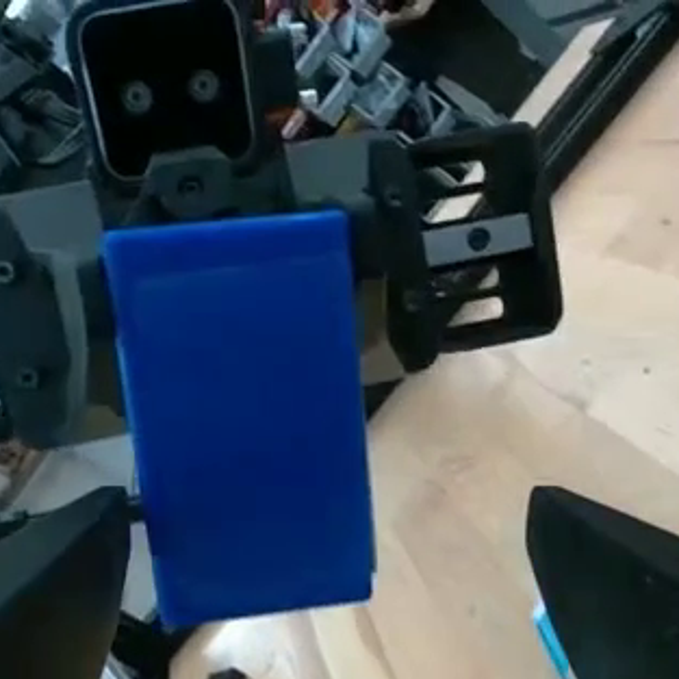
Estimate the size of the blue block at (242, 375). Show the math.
True size ≈ 6.3 cm
Edge pixels: (222, 222), (273, 613)
Size in the image = √((273 - 222)² + (613 - 222)²) = 394 px
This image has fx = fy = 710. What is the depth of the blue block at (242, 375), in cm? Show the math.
Distance = focal length · true size / size in the image = 710 · 6.3 / 394 = 11.4 cm
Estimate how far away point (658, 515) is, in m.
0.329
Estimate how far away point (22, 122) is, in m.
0.240
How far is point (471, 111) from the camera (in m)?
2.245
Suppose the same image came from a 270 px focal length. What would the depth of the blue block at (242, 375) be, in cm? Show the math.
Distance = focal length · true size / size in the image = 270 · 6.3 / 394 = 4.3 cm
